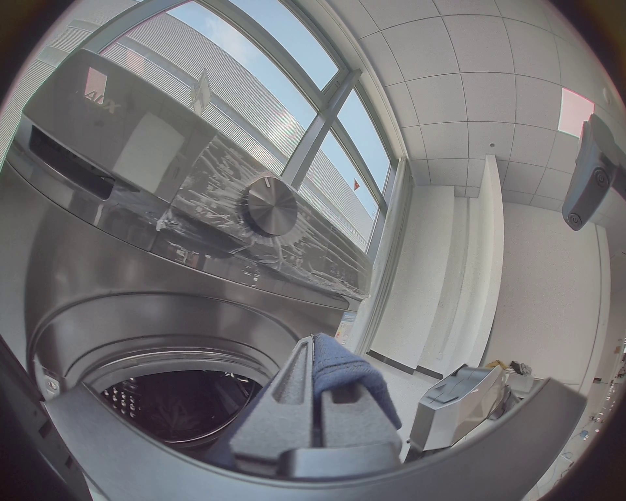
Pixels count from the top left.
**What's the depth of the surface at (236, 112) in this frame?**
75.3 centimetres

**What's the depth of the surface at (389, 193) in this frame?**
216.7 centimetres

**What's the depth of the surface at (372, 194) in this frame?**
198.2 centimetres

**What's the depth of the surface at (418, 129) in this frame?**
160.0 centimetres

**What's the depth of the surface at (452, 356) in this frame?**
161.7 centimetres

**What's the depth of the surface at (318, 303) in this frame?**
24.4 centimetres

